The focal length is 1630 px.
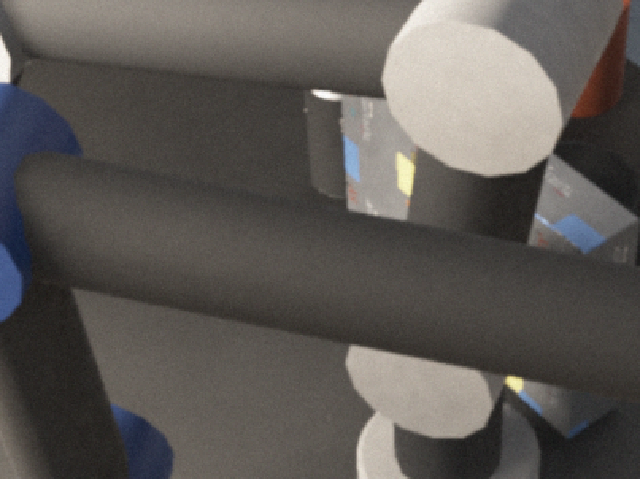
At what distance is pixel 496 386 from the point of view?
3.494ft

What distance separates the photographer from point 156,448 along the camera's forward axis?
40.15 inches

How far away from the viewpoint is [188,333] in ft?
4.47

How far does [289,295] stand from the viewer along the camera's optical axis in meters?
0.79

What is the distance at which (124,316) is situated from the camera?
1381 millimetres

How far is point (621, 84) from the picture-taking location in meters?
1.54

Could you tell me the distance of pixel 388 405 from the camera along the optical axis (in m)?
1.11

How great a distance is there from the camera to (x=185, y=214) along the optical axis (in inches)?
31.54

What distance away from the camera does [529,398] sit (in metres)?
1.28

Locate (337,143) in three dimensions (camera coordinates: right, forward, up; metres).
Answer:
(0.015, 1.421, 0.083)
